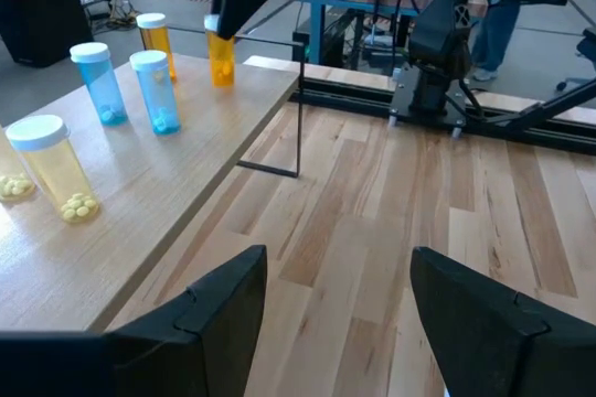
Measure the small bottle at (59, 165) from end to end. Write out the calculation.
True size: about 6.5 cm
Opposite edges: (27, 118), (93, 214)
Apparent size = sqrt((93 - 27)^2 + (214 - 118)^2) = 116 px
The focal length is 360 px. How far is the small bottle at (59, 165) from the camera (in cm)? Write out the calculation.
Depth = focal length * true size / apparent size = 360 * 6.5 / 116 = 20.2 cm
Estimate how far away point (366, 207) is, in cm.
45.5
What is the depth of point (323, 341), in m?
0.320
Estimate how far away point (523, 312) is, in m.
0.066
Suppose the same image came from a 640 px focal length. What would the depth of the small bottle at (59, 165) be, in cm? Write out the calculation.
Depth = focal length * true size / apparent size = 640 * 6.5 / 116 = 35.9 cm
